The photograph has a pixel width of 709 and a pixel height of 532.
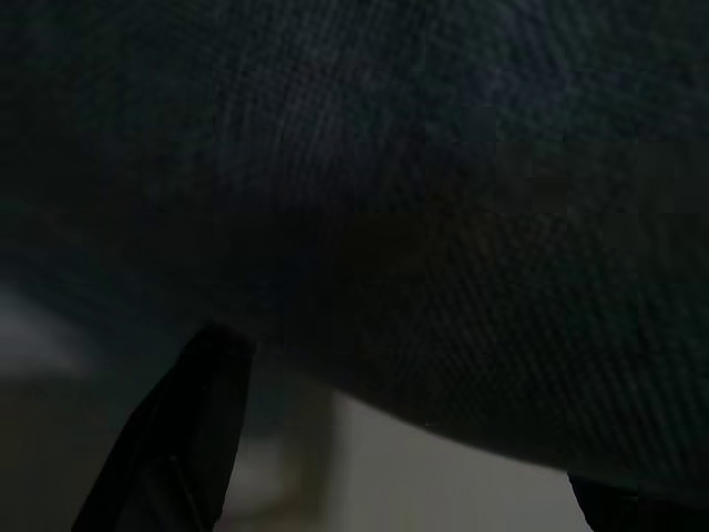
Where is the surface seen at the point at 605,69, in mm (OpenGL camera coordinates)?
(33, 25, -57)

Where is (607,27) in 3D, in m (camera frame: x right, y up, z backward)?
(0.032, 0.029, -0.055)

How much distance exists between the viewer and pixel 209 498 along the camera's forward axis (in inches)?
2.93

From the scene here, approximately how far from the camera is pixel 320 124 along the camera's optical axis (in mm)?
56

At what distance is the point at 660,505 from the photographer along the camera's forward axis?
6.5 centimetres

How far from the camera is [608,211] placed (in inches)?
2.34

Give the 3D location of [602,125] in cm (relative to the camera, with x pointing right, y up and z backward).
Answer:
(3.3, 1.8, -5.8)

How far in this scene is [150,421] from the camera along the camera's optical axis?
0.070 meters

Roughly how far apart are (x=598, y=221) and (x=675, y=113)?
1.6cm

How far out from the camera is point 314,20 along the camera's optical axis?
5.3cm

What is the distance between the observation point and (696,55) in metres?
0.053

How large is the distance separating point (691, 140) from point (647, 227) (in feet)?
0.038

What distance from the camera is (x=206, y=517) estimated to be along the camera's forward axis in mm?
73

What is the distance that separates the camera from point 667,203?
0.057 metres

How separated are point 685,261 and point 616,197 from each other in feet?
0.038
